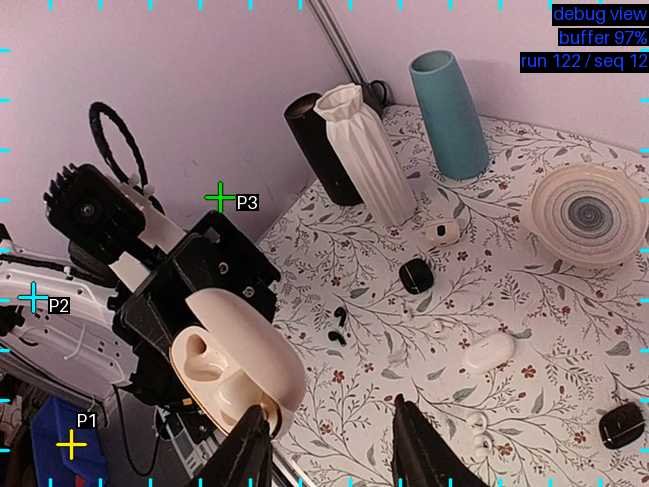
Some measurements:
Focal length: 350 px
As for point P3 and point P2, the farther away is point P3.
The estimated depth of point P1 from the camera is 490 mm.
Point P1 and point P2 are 477 mm apart.
